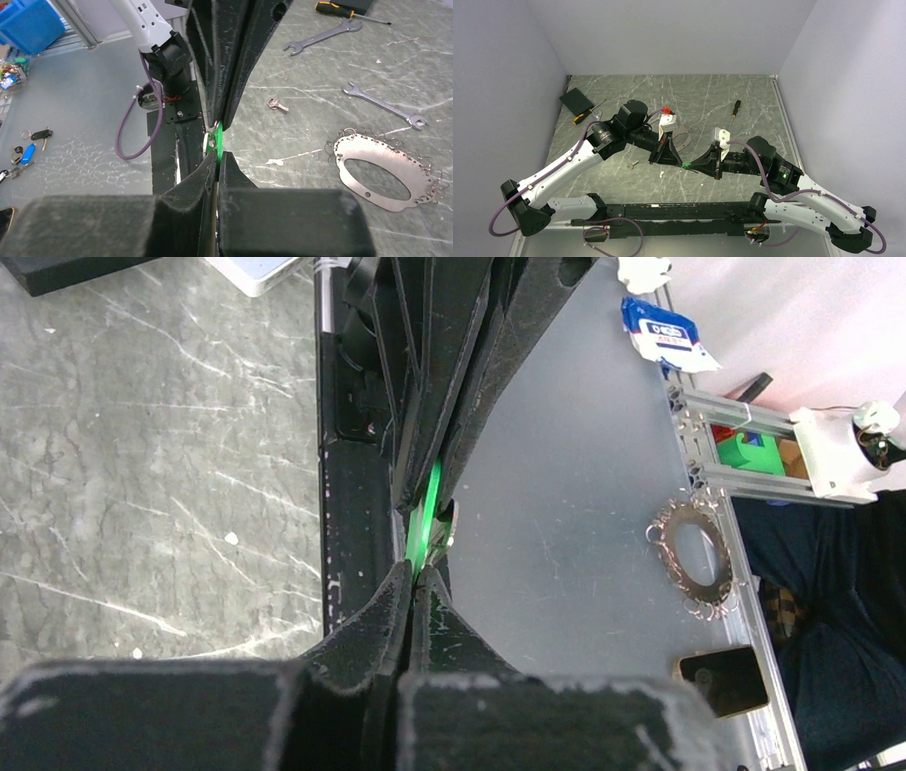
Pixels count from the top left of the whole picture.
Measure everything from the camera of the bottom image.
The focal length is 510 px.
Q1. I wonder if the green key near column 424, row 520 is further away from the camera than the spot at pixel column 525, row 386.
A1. Nope

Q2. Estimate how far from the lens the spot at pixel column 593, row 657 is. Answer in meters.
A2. Roughly 0.530 m from the viewpoint.

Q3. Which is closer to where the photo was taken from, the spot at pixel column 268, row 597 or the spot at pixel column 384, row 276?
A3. The spot at pixel column 384, row 276 is the nearer one.

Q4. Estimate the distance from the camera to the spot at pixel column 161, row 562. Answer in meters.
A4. That's 0.376 m.

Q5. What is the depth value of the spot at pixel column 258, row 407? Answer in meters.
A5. Somewhere near 0.451 m.

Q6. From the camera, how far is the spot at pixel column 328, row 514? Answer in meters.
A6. Somewhere near 0.448 m.

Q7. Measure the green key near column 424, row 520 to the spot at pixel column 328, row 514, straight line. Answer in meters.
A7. Roughly 0.319 m.

